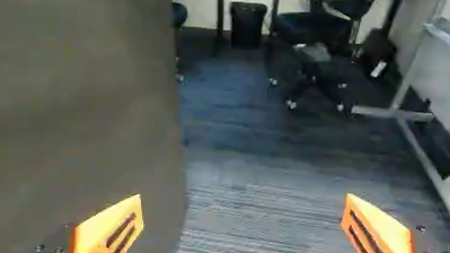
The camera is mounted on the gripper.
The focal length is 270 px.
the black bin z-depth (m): 2.7
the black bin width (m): 0.3
